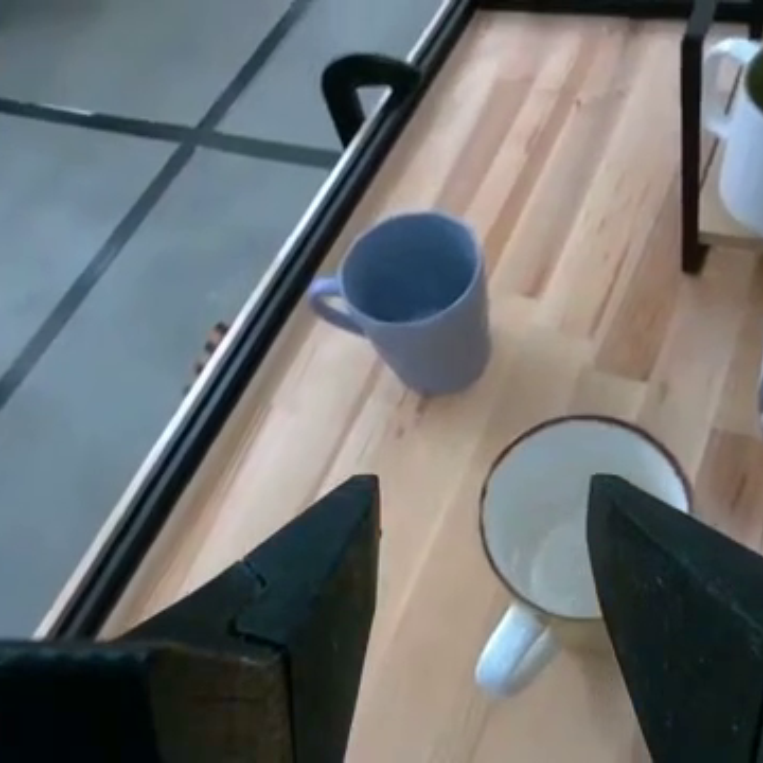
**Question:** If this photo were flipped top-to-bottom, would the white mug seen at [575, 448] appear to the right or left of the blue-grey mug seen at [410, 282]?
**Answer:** right

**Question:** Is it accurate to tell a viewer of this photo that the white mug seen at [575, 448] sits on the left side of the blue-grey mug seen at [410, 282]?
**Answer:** no

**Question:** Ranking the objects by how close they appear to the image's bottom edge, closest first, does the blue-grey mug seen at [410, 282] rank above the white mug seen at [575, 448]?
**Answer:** no

